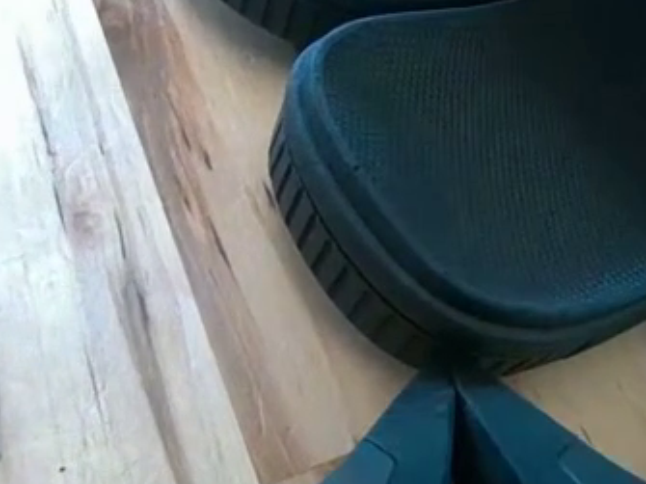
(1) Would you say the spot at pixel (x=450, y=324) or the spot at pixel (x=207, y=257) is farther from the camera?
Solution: The spot at pixel (x=207, y=257)
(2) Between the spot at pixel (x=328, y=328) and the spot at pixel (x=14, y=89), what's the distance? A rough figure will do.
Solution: Around 8cm
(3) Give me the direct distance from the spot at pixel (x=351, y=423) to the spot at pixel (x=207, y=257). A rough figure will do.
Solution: Around 4cm
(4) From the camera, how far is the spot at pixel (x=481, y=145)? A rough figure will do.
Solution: Around 13cm
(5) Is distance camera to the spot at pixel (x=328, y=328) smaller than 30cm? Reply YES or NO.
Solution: YES
